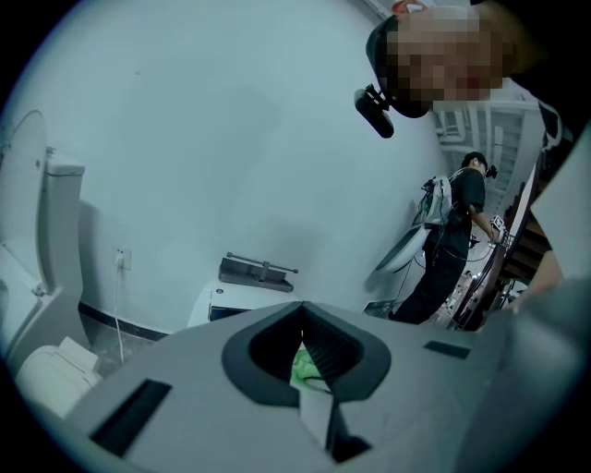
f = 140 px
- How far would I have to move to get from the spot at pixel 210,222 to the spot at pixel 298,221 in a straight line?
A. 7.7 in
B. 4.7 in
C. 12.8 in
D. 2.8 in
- C
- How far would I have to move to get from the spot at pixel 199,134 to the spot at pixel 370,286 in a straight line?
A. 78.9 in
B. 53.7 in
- B
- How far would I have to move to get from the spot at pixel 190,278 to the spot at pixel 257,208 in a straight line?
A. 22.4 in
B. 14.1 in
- B
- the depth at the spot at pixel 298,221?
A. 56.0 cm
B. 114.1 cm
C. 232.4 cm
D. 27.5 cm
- A
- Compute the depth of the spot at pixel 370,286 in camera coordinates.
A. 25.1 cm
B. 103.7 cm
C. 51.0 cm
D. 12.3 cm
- B
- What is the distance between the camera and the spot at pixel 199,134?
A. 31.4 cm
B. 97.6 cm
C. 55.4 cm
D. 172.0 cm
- A
